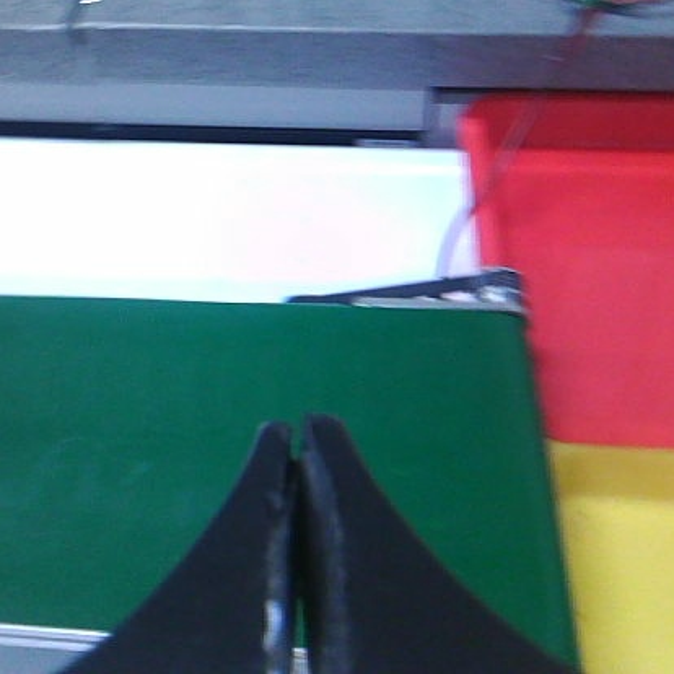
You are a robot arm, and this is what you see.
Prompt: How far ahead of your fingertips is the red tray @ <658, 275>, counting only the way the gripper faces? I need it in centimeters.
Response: 33.7cm.

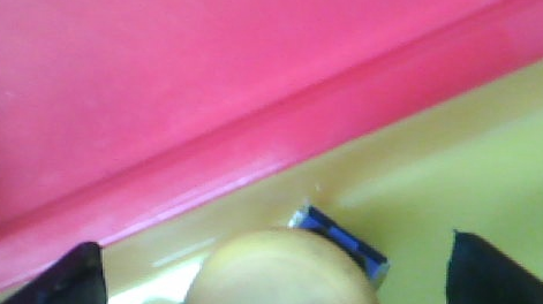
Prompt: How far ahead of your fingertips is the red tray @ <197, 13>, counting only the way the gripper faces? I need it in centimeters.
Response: 9.8cm.

